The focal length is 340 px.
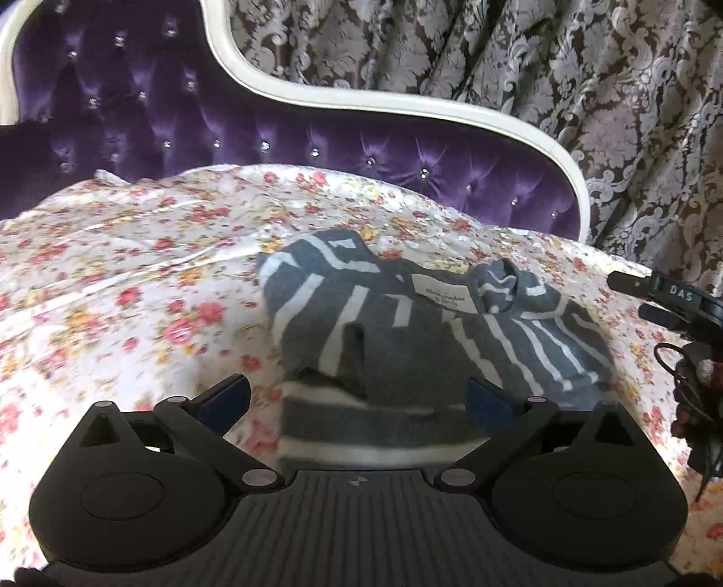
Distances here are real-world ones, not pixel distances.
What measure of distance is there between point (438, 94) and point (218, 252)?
493mm

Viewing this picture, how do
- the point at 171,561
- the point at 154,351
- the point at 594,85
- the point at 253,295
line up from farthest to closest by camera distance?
the point at 594,85 → the point at 253,295 → the point at 154,351 → the point at 171,561

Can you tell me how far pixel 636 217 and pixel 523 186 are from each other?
344mm

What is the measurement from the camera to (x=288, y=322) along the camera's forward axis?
0.826ft

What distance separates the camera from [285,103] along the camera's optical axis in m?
0.524

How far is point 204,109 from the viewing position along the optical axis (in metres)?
0.496

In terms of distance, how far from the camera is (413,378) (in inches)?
9.15

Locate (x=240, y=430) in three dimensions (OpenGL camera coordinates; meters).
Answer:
(-0.076, -0.084, -0.199)

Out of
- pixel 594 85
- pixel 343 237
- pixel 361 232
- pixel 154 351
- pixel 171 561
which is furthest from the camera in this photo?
pixel 594 85

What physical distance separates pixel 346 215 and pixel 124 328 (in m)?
0.320

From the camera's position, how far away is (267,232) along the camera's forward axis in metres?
0.366

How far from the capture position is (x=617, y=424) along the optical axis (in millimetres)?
69

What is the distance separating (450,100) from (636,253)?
60.7 cm

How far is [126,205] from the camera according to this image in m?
0.393

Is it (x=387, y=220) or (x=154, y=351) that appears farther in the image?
(x=387, y=220)

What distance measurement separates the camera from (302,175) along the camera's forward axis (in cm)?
53.2

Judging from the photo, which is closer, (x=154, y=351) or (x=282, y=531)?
(x=282, y=531)

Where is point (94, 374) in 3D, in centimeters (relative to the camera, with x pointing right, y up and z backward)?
(-20.3, -5.6, -19.7)

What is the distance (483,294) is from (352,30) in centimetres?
49.9

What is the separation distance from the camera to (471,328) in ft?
0.955

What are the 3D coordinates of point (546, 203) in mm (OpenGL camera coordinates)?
(379, 196, -578)

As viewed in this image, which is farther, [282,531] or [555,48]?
[555,48]

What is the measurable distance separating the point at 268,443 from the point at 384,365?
0.095 meters
